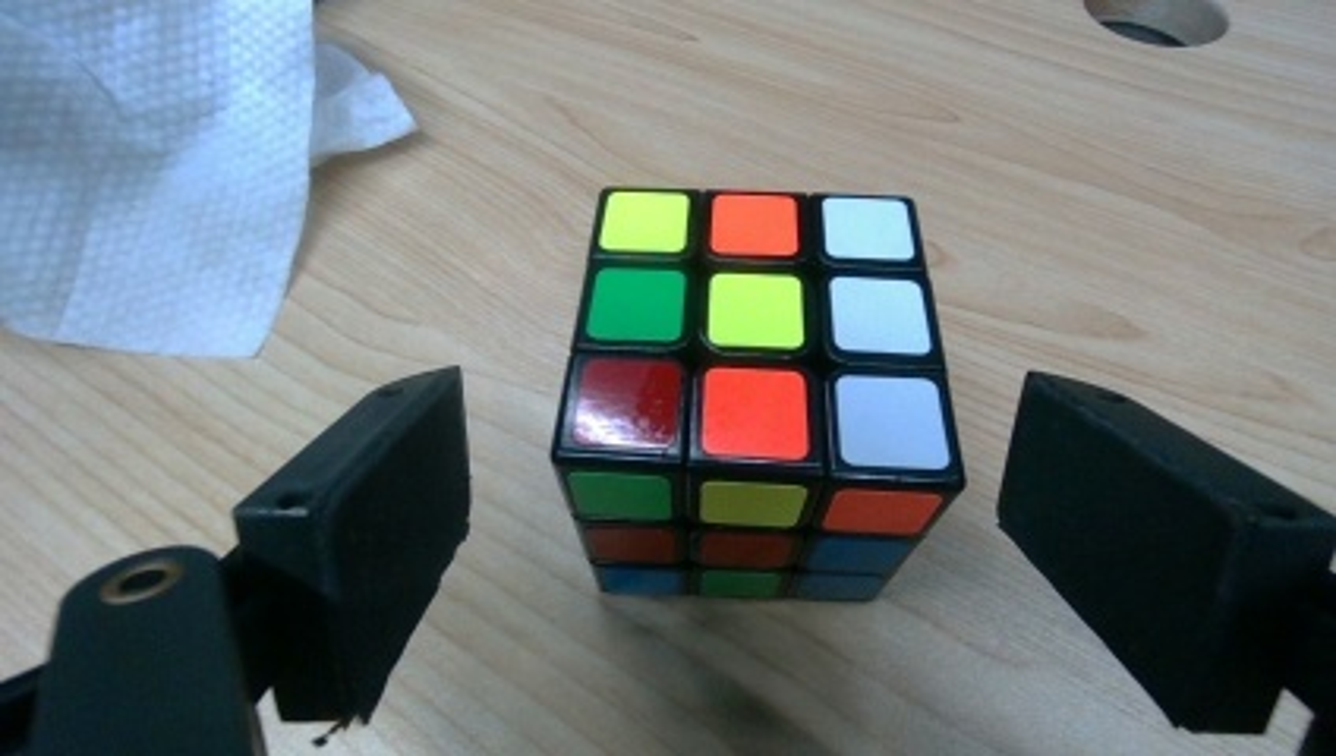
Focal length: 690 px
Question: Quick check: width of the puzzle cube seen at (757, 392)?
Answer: 5.4 cm

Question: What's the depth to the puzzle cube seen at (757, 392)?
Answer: 9.8 cm

